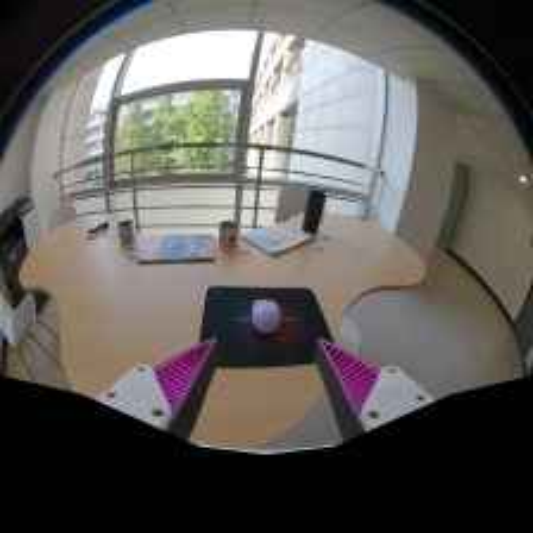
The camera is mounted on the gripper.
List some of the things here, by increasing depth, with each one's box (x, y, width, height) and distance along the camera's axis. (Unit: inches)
- white computer mouse: [252, 300, 29, 33], 17.4 in
- black mouse pad: [200, 286, 133, 80], 19.5 in
- tin can: [119, 219, 17, 31], 27.4 in
- open magazine: [138, 236, 79, 28], 27.6 in
- tin can: [219, 221, 21, 26], 28.5 in
- open magazine: [240, 224, 74, 31], 34.8 in
- black cylindrical speaker: [302, 190, 24, 43], 35.6 in
- white chair: [274, 186, 35, 38], 64.0 in

